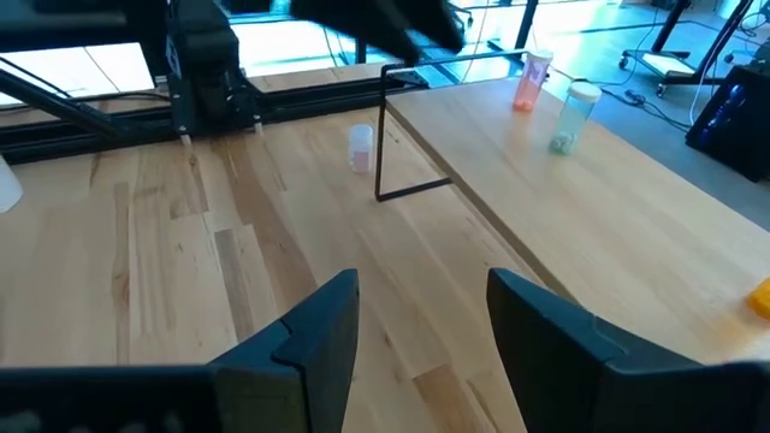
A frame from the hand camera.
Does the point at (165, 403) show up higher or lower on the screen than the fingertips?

Lower

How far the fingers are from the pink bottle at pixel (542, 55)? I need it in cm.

Around 35.1 centimetres

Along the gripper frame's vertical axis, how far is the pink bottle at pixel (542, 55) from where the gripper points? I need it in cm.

Up: 7.0 centimetres

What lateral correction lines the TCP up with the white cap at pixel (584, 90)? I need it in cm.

Right: 14.9 centimetres

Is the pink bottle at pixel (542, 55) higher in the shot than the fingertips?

Yes

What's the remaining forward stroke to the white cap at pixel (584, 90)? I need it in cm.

Around 24.8 centimetres

